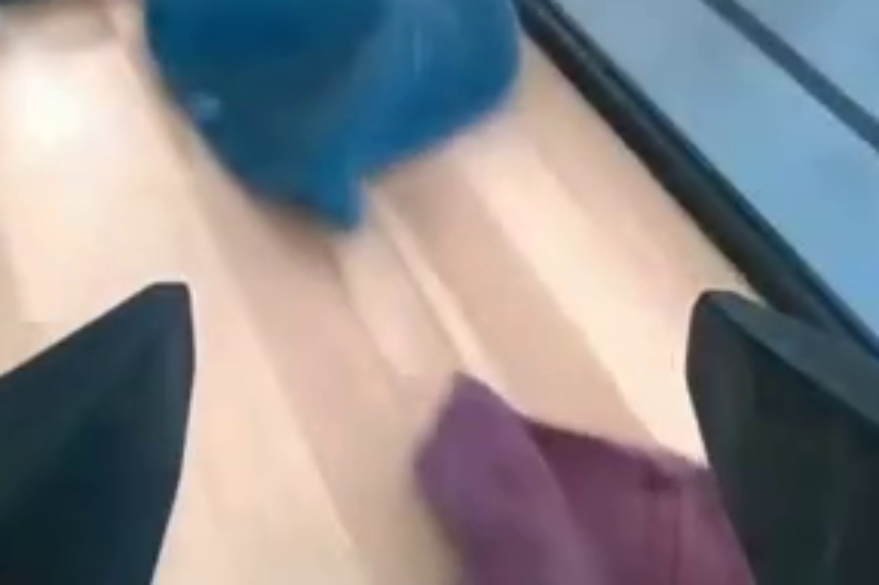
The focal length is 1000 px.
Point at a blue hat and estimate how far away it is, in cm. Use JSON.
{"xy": [329, 81], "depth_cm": 52.1}
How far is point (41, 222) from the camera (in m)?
0.49
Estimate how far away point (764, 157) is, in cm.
193.0
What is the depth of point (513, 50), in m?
0.58
